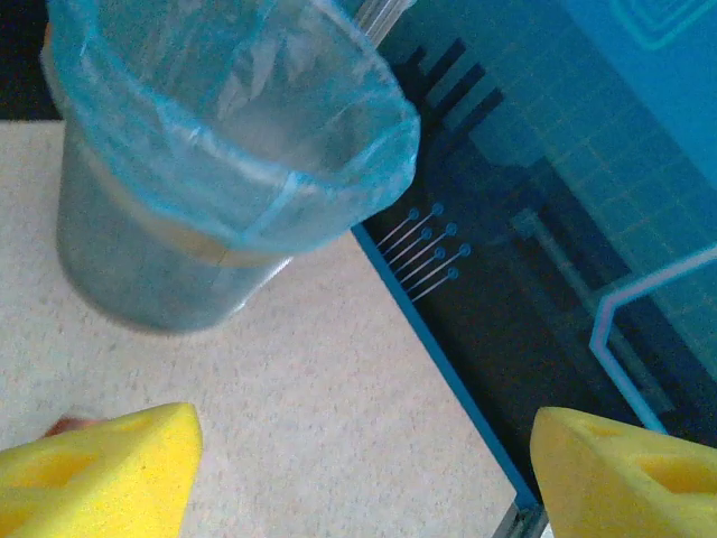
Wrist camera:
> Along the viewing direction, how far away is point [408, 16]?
Depth: 0.609 m.
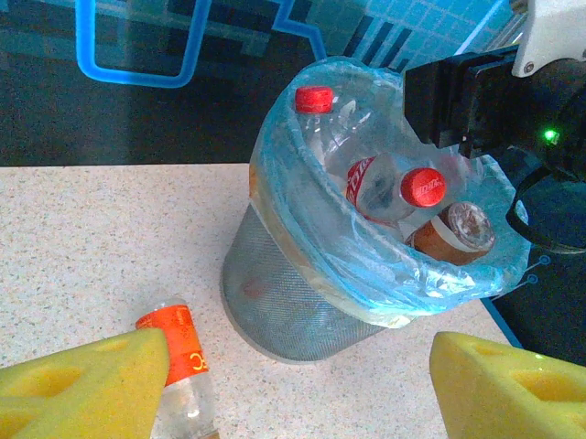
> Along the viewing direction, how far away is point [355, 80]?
Depth: 0.391 m.
